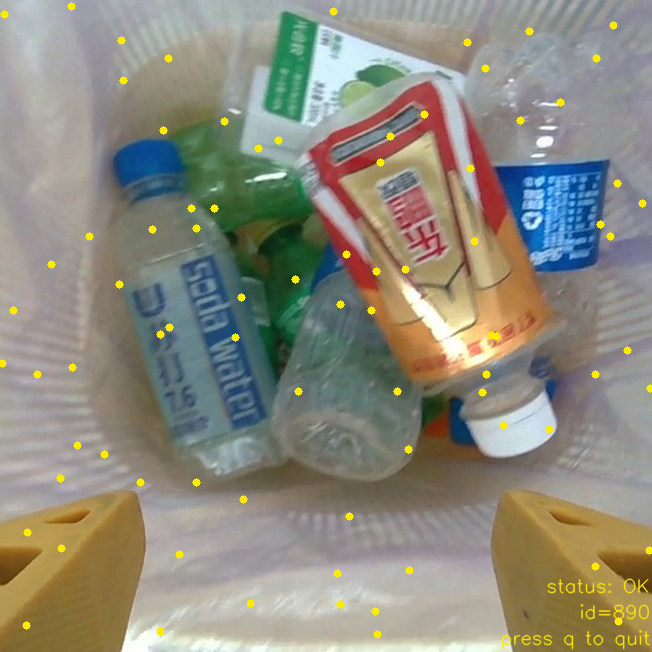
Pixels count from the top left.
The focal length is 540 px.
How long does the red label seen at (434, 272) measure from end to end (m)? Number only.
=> 0.09
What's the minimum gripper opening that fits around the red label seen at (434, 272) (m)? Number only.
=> 0.06
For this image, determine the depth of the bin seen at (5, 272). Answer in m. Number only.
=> 0.18
